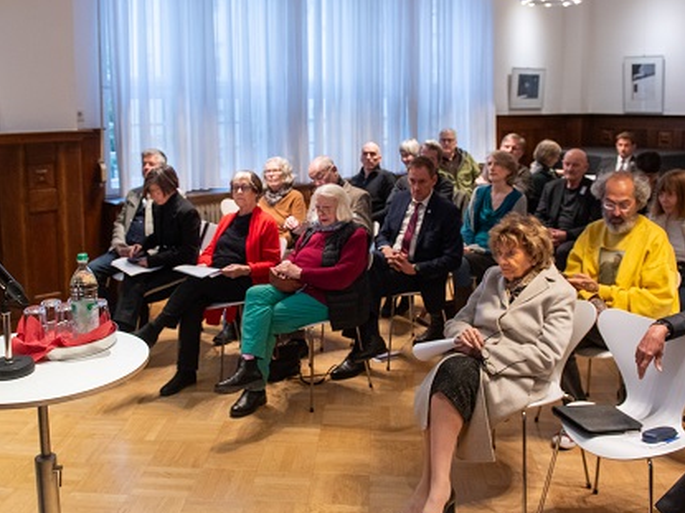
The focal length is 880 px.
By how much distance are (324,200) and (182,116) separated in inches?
111

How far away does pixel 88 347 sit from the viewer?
265cm

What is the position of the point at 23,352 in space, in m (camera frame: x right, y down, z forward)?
(-0.97, 0.29, 2.65)

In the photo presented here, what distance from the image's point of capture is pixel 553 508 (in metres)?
3.66

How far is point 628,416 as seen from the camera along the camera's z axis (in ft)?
11.2

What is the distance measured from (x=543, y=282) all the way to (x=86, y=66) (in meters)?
4.38

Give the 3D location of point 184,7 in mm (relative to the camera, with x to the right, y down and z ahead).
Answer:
(-1293, -2032, 7150)

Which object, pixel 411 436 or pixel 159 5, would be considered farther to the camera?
pixel 159 5

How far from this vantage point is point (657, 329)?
3.31 meters

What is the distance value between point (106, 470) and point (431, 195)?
105 inches

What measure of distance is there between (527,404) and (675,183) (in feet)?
6.54

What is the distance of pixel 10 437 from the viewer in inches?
171

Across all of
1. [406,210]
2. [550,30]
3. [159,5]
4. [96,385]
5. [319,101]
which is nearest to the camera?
[96,385]

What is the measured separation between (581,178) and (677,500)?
3.62 m

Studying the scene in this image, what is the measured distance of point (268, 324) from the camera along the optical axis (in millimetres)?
4689

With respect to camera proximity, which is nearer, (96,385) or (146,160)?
(96,385)

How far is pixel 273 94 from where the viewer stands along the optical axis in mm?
8003

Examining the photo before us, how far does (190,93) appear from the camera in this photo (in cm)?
729

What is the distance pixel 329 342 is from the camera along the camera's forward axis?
6.08 m

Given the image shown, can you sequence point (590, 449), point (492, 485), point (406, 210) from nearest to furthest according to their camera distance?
point (590, 449)
point (492, 485)
point (406, 210)

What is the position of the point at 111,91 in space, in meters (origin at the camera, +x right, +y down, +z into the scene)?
(-1.82, -1.30, 6.86)

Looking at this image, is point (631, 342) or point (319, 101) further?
point (319, 101)

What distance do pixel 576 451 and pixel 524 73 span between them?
7946 mm
